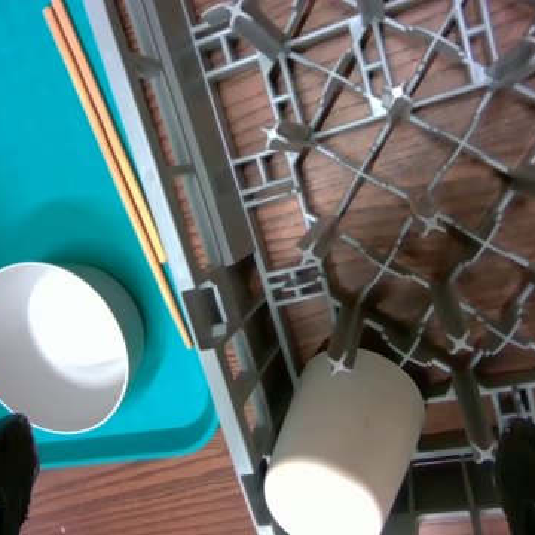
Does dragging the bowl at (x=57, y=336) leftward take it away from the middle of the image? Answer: yes
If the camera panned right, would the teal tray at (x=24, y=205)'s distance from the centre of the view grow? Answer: yes
